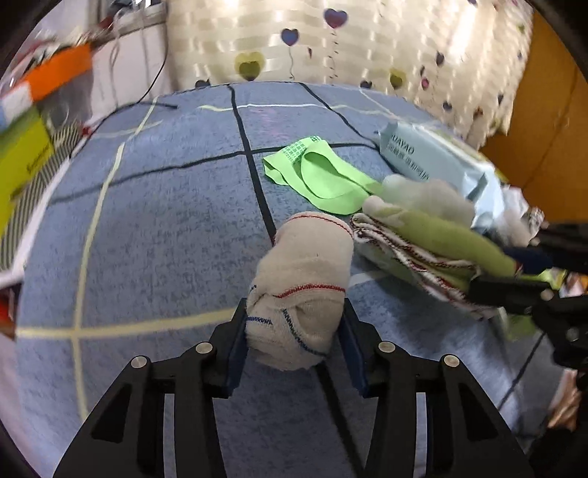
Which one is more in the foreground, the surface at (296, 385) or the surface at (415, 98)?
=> the surface at (296, 385)
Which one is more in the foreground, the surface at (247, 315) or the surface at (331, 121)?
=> the surface at (247, 315)
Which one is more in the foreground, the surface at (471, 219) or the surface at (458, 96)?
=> the surface at (471, 219)
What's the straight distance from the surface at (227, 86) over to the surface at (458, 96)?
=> 90.6 cm
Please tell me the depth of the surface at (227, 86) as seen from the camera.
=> 36.4 cm
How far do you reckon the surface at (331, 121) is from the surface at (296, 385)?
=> 33.1 cm
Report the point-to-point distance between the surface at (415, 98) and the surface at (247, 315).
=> 89.2 cm
